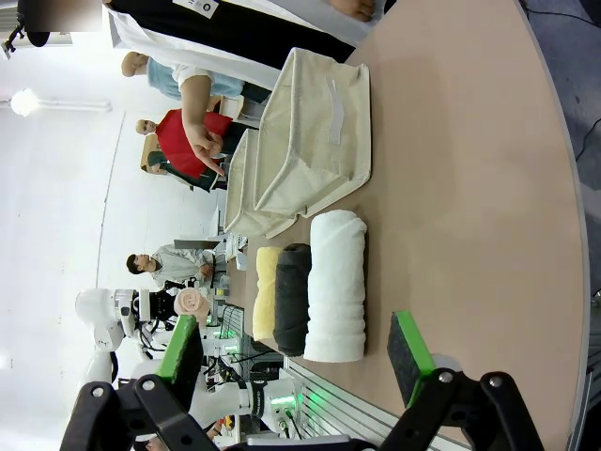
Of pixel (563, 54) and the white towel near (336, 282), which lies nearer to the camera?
the white towel near (336, 282)

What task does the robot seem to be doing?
Putting rolled towels into baskets

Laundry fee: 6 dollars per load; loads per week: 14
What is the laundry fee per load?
6 dollars

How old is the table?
Can't tell from the photo

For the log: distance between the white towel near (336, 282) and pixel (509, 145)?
27.1cm

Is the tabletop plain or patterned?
Plain, with no pattern

